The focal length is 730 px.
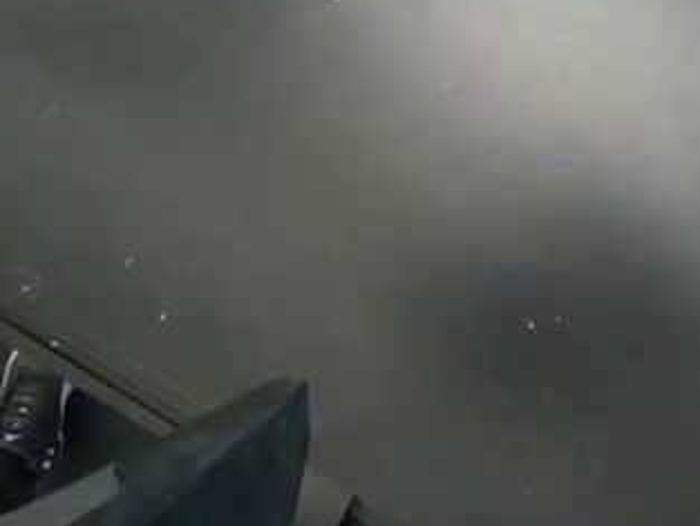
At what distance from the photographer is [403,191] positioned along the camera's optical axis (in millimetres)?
212

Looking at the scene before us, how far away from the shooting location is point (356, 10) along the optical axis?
0.212 meters

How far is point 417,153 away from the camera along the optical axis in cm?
21.0

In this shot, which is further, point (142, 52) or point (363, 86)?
point (142, 52)

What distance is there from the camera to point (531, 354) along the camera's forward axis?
20.4 cm

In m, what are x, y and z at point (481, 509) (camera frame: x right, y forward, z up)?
(0.040, 0.213, -0.074)

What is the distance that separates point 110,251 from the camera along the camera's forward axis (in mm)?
244

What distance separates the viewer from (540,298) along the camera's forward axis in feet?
0.664

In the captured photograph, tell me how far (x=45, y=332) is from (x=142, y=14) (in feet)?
0.349

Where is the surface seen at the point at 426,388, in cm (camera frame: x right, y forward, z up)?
(2.3, 21.5, -3.7)

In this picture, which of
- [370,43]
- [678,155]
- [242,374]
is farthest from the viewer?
[242,374]

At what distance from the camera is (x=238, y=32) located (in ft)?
0.735

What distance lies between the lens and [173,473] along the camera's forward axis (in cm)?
7.5

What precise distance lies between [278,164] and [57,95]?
0.076 metres

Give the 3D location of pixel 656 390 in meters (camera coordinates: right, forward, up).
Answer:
(0.087, 0.194, -0.036)

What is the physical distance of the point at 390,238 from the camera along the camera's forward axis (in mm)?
215

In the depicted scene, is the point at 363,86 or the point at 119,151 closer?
the point at 363,86

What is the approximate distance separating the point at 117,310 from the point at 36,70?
0.259ft

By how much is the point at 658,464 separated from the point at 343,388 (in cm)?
9.6

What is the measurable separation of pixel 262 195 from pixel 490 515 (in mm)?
118

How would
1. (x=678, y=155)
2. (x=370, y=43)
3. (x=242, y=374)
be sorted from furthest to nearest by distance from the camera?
(x=242, y=374) → (x=370, y=43) → (x=678, y=155)

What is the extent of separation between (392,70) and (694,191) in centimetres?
9.2
